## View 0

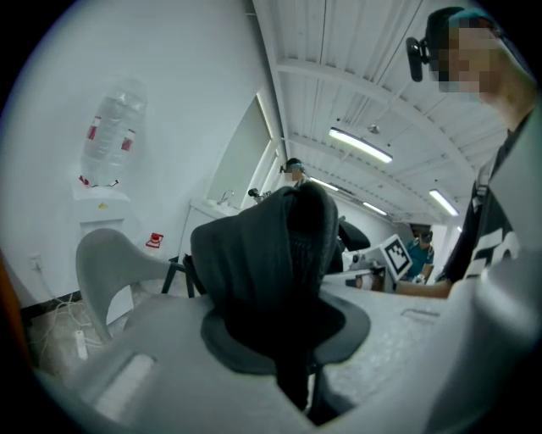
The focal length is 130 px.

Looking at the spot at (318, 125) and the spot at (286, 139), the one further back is the spot at (286, 139).
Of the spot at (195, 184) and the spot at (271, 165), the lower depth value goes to the spot at (195, 184).
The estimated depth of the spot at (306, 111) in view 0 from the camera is 2.0 m.
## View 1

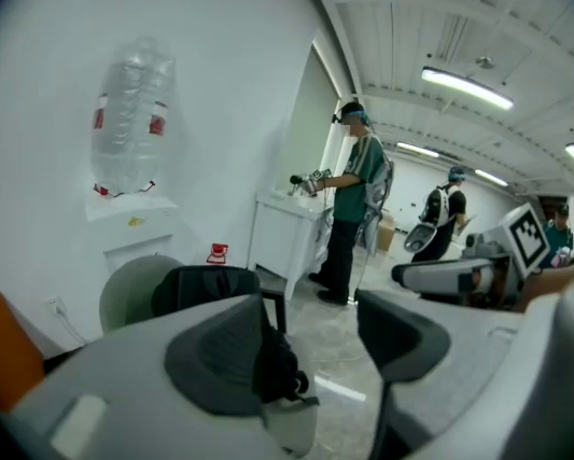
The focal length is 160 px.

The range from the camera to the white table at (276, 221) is 1.3 m.
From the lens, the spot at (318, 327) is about 1.1 m away.
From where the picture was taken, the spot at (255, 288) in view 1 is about 0.4 m away.
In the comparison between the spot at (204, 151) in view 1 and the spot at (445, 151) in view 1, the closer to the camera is the spot at (204, 151) in view 1.
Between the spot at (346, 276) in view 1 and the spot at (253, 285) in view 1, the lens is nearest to the spot at (253, 285) in view 1.
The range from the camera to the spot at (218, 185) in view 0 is 1.8 m.
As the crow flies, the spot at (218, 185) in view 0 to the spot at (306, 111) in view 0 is 2.1 m.
